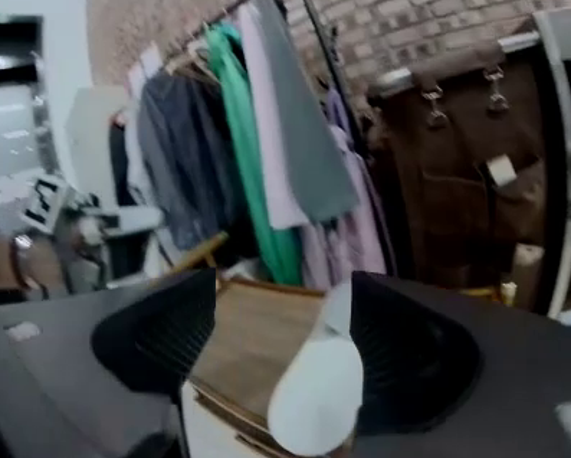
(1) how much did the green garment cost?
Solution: can't tell from the photo
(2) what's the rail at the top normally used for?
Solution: hanging up clothes
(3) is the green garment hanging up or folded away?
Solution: hanging up
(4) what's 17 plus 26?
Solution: 43
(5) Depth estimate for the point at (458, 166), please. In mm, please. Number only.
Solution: 301
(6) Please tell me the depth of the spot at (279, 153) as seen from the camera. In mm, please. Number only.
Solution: 414
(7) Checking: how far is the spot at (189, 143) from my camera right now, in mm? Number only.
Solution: 692
